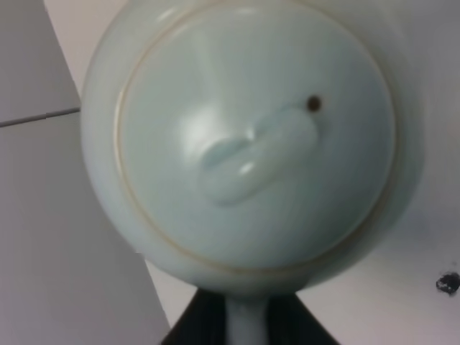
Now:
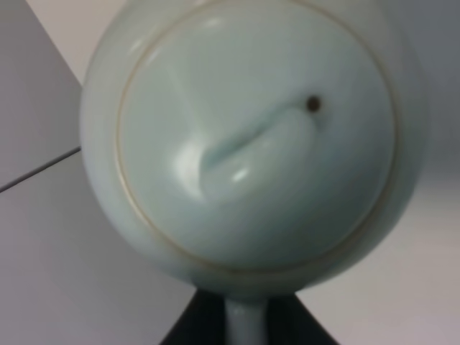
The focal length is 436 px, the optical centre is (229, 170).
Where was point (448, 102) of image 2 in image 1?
[450, 80]
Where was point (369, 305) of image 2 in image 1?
[322, 299]
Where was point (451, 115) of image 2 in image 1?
[450, 94]
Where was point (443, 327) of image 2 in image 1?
[396, 324]
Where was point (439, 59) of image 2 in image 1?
[451, 36]
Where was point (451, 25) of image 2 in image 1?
out of view
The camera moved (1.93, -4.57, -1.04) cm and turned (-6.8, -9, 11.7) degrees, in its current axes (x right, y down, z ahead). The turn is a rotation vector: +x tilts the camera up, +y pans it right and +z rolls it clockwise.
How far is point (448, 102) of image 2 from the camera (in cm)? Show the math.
Match in image 1: (450, 80)
Lens distortion: small
With the camera's turn undone = (450, 80) rotated by (6.8, 9, -11.7) degrees = (523, -45)
Parallax in y = -45 − 102 = -147 px
Pixels from centre = -45 − 170 = -215 px
Depth = (focal length × move down − pixels from centre × move ahead) / parallax = (436 × (-4.57) − (-215) × (-1.04)) / (-147) = (-1992.52 − 223.6) / (-147) = -2216.12 / (-147) = 15.1 cm
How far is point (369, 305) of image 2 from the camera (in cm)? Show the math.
Match in image 1: (322, 299)
Lens distortion: small
With the camera's turn undone = (322, 299) rotated by (6.8, 9, -11.7) degrees = (413, 221)
Parallax in y = 221 − 305 = -84 px
Pixels from centre = 221 − 170 = 51 px
Depth = (focal length × move down − pixels from centre × move ahead) / parallax = (436 × (-4.57) − 51 × (-1.04)) / (-84) = (-1992.52 − (-53.04)) / (-84) = -1939.48 / (-84) = 23.1 cm
